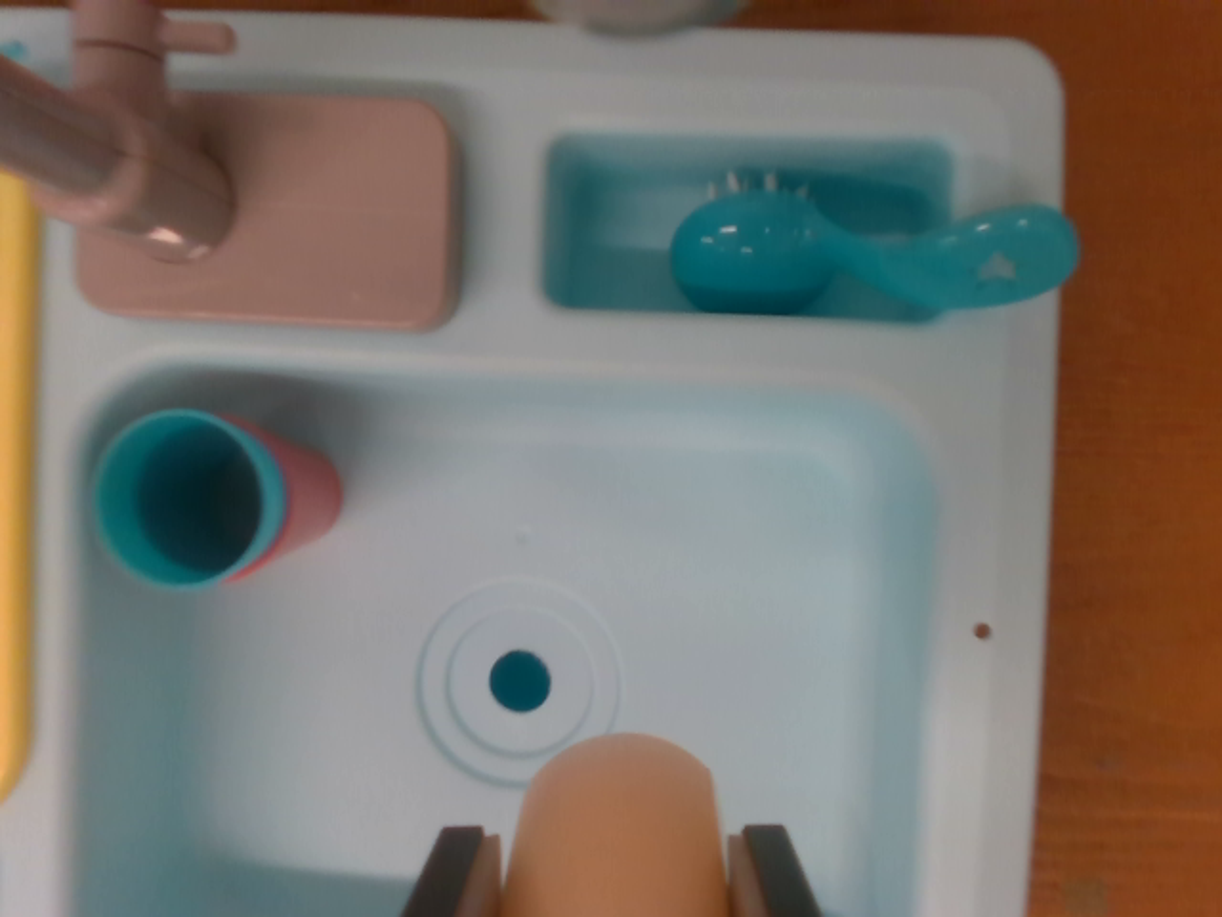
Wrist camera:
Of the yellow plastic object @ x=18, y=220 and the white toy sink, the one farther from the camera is the white toy sink.
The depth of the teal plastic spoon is 27.4 cm.
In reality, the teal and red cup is 4.0 cm wide.
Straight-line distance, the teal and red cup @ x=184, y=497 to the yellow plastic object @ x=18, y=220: 7.8 cm.
